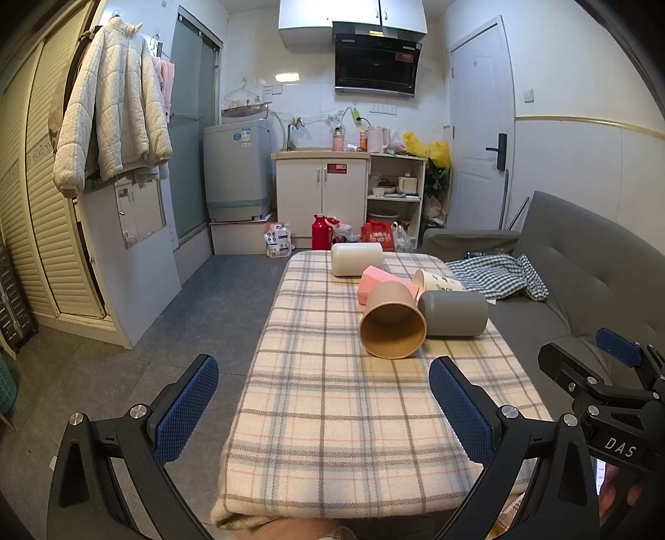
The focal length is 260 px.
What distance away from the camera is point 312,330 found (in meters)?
0.39

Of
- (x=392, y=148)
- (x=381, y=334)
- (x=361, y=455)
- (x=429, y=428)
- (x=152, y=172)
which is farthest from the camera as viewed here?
(x=392, y=148)

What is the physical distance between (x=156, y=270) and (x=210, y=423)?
0.93 m

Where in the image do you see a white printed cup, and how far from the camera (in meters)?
(437, 282), 0.403 meters

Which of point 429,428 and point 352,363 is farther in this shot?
point 352,363

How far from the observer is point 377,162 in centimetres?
193.6

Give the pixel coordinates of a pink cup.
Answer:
(378, 278)

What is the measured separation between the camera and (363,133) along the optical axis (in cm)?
188.8

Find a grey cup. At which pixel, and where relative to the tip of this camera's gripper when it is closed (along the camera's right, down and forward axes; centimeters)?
(455,313), offset (19.3, 0.8, 20.4)

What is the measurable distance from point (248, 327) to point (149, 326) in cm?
58.1

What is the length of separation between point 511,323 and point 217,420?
1.06 m

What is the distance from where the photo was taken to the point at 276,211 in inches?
82.23

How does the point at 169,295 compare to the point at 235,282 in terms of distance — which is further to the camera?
the point at 235,282

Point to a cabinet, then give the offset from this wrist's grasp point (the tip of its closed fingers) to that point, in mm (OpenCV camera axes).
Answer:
(319, 190), offset (-23, -760, 1767)

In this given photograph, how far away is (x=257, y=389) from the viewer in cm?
28.3

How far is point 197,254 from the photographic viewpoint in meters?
1.78

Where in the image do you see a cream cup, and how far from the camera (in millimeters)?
(356, 258), 514 millimeters

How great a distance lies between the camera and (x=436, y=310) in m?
0.34

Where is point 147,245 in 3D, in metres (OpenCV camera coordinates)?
(-0.938, -0.209, 1.129)

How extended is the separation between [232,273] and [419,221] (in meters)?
1.58

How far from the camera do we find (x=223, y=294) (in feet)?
4.86

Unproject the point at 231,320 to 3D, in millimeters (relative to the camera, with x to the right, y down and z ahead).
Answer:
(-467, 188, 1246)

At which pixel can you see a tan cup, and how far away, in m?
[393,322], 0.393 m
